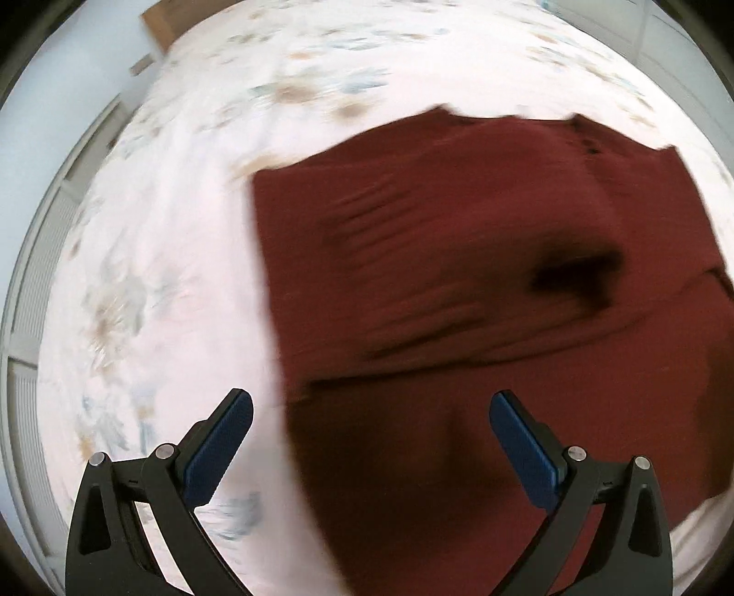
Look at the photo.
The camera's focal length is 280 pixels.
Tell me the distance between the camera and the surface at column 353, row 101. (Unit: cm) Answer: 24.6
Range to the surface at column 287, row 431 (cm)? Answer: 15.5
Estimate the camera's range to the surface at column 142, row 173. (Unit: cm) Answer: 30.1
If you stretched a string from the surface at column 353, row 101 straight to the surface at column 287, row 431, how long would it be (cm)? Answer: 31.6
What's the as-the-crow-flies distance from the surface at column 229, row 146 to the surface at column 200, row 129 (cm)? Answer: 12.0
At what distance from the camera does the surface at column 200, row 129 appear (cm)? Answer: 29.9
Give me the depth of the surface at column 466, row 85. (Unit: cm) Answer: 23.0
